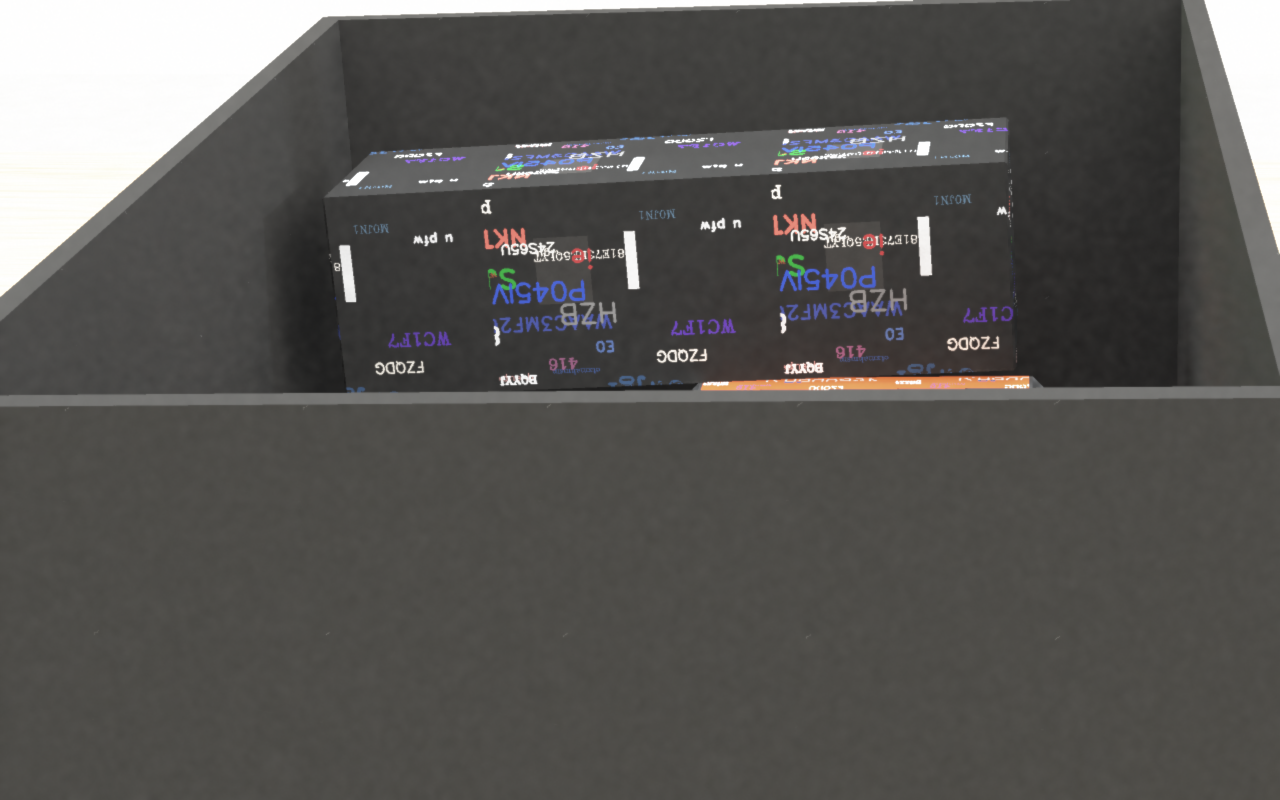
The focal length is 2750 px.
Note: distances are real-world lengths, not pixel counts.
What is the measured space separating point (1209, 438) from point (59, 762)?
0.850ft

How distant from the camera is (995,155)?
2.716 ft

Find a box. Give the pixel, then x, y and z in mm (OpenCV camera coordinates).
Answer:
(677, 259), at (11, -43, 841)

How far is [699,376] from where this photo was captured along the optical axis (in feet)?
2.793

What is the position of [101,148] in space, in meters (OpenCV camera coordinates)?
(-0.988, -0.462, 5.046)

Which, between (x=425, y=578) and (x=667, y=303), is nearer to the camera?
(x=425, y=578)

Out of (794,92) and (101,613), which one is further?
(794,92)

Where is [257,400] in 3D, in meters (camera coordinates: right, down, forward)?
(-0.080, 0.000, 0.574)

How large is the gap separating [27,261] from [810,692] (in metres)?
0.809

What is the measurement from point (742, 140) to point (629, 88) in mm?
76

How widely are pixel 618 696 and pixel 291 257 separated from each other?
340 mm

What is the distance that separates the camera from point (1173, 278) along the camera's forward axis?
0.940 m

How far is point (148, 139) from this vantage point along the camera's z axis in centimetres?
509.2

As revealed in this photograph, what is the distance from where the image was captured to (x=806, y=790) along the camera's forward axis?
0.585 m

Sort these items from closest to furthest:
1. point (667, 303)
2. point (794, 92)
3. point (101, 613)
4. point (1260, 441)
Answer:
point (1260, 441) → point (101, 613) → point (667, 303) → point (794, 92)

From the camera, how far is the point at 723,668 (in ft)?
1.894

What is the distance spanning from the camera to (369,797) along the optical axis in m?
0.599

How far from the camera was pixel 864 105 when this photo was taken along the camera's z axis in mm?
934
